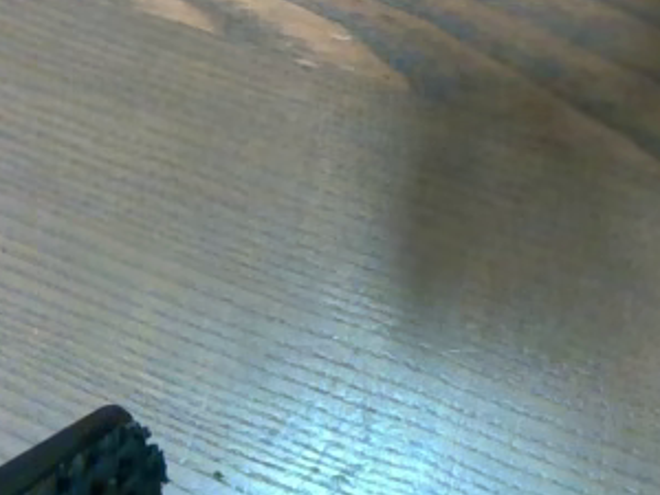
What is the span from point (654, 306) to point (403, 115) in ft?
0.286

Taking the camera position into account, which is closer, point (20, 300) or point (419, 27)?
point (419, 27)

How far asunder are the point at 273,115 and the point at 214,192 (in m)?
0.028

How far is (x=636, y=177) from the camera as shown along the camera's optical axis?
0.184 m

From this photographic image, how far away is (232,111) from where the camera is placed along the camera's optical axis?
21.3cm

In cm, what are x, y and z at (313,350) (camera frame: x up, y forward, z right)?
(-2.8, 20.5, -0.4)

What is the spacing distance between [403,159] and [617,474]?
10.3 centimetres

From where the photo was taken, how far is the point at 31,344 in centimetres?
22.5

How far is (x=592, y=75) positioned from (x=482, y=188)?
0.044 metres

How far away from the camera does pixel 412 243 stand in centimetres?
19.9

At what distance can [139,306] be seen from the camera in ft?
0.714

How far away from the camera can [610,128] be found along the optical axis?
18.6 cm

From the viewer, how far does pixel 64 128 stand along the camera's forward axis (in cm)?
22.5

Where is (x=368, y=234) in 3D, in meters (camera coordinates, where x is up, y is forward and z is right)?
(0.004, 0.202, 0.011)

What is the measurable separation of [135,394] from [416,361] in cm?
8.0

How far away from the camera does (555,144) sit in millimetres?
190

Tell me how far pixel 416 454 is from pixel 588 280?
66 mm

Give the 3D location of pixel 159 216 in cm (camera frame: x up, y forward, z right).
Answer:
(0.9, 21.7, -4.7)

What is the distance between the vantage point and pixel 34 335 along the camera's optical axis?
0.225m

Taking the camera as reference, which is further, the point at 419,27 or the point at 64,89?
the point at 64,89
